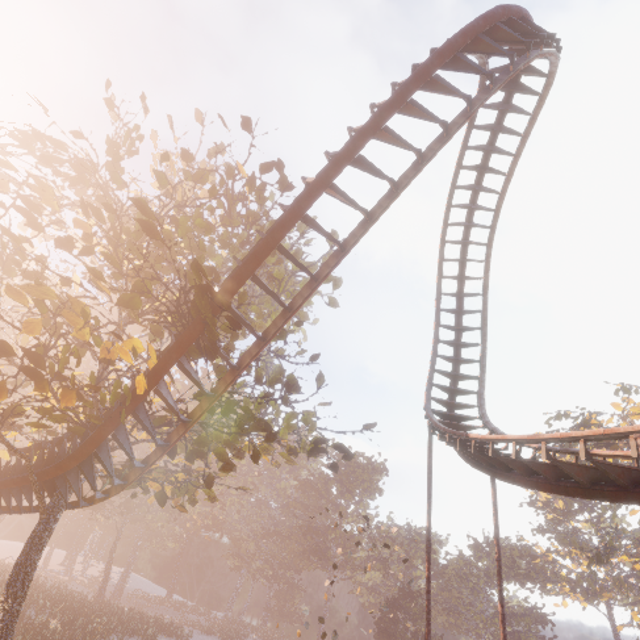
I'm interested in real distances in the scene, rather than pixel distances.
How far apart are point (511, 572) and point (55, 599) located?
56.0 meters

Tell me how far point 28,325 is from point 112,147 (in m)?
6.81

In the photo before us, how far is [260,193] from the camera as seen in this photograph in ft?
48.9

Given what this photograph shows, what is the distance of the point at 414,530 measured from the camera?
226 ft

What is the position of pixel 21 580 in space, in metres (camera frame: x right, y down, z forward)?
(-8.02, 7.00, 10.68)

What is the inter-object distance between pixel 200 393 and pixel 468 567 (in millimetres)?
64047

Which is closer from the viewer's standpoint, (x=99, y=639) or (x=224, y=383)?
(x=224, y=383)

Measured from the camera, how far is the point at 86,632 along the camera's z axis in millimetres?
30421

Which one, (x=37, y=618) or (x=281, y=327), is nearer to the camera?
(x=281, y=327)

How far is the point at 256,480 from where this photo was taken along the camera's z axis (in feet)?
212

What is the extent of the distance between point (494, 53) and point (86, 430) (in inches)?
571

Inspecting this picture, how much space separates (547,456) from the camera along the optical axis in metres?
8.59

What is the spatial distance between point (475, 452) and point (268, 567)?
7472cm

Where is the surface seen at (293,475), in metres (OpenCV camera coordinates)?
(-5.08, 29.47, 78.34)

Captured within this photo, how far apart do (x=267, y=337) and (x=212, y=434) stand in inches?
245

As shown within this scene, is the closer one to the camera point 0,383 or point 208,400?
point 0,383

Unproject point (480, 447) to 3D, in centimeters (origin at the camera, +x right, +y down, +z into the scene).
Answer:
(523, 420, 1386)

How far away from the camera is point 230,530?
7618cm

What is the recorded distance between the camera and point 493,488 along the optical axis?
14.0 m

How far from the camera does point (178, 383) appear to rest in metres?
61.0

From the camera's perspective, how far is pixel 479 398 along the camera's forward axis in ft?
57.1

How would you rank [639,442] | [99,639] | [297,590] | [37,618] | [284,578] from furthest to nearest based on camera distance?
[284,578], [297,590], [99,639], [37,618], [639,442]

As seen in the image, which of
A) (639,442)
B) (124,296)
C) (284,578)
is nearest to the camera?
(639,442)
